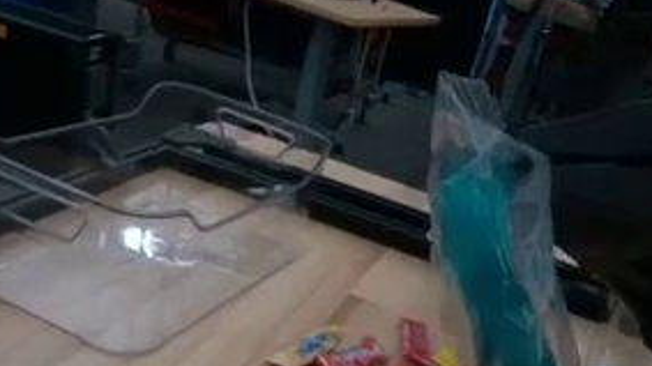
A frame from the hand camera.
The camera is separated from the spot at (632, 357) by 617 mm.
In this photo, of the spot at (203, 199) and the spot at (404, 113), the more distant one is the spot at (404, 113).
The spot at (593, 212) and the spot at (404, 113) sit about 3934 mm from each other.
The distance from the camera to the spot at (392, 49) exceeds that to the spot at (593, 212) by 3693 mm.
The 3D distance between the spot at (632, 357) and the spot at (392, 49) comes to 3304 mm.
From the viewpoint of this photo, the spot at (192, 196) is 728 mm away.
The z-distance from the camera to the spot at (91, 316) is 515 mm.
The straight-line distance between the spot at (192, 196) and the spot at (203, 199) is 11 mm.
